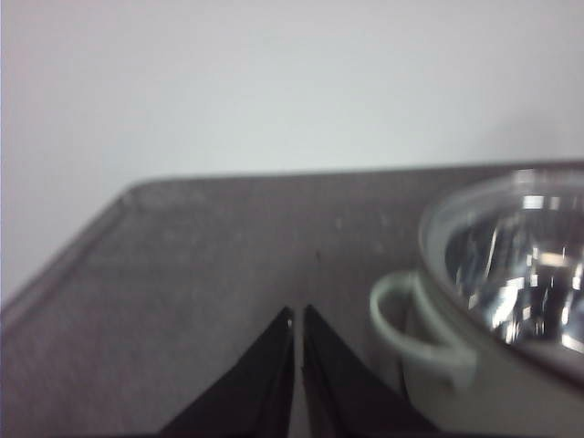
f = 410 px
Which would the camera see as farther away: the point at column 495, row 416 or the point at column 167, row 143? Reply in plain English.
Measured from the camera, the farther of the point at column 495, row 416 and the point at column 167, row 143 is the point at column 167, row 143.
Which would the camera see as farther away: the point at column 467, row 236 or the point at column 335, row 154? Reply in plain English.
Measured from the camera, the farther of the point at column 467, row 236 and the point at column 335, row 154 is the point at column 335, row 154.
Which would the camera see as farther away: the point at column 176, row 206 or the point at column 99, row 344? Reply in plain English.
Measured from the camera, the farther of the point at column 176, row 206 and the point at column 99, row 344 is the point at column 176, row 206.
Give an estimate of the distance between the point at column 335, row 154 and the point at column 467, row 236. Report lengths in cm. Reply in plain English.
distance from the point at column 335, row 154 to the point at column 467, row 236 is roughly 46.8 cm
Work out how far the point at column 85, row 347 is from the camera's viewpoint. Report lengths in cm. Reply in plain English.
The picture puts the point at column 85, row 347 at a depth of 40.6 cm.
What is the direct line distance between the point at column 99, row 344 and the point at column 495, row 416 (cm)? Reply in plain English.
The segment joining the point at column 99, row 344 and the point at column 495, row 416 has a length of 35.8 cm.
